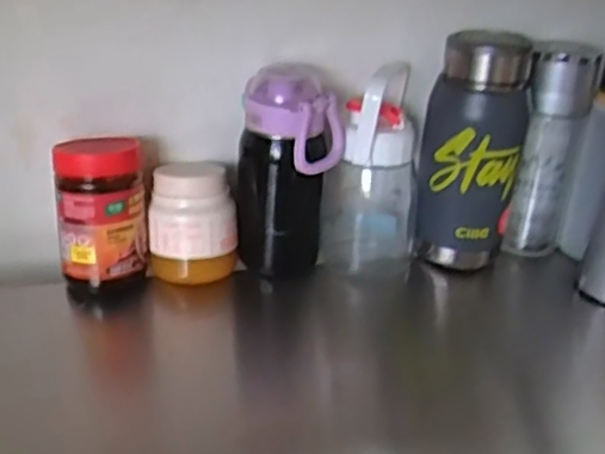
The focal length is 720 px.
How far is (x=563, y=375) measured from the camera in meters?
0.777

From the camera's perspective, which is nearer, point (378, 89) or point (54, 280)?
point (378, 89)

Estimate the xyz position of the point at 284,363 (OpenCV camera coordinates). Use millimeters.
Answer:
(-18, 137, 725)

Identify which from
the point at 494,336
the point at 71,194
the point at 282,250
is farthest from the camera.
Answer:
the point at 494,336

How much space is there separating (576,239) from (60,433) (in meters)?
0.538

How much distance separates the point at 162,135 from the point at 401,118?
212 millimetres

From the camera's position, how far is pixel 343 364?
2.492 feet

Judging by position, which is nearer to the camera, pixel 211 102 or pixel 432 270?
pixel 211 102

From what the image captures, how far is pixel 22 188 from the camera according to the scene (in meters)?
0.636

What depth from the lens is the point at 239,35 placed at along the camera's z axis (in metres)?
0.623

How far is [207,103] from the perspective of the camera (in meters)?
0.639

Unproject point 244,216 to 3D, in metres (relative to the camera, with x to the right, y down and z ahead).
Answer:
(-0.053, -0.009, 0.659)

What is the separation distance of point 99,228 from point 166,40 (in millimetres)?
168

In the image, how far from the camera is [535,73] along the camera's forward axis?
65.5 centimetres

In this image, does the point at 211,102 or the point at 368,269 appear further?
the point at 368,269

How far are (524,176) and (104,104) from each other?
1.302ft

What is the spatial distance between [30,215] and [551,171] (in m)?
0.487

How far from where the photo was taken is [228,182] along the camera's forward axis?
0.655 m

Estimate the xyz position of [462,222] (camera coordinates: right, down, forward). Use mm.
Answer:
(148, -4, 674)

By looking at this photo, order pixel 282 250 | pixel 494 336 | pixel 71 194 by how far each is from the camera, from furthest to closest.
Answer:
pixel 494 336 > pixel 282 250 > pixel 71 194

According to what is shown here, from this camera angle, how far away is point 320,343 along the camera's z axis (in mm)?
741

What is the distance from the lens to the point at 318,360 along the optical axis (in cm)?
74.5

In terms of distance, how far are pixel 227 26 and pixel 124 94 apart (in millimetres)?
107
